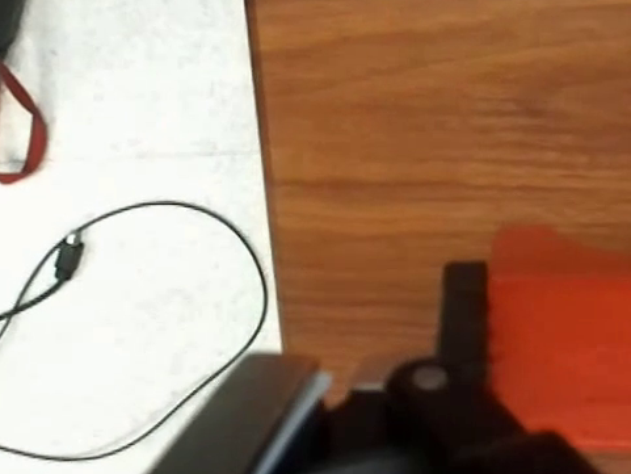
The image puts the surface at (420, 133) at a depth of 26.2 cm.
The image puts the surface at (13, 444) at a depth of 125.8 cm.
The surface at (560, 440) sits 9.8 cm from the camera.
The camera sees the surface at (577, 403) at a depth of 14.8 cm.
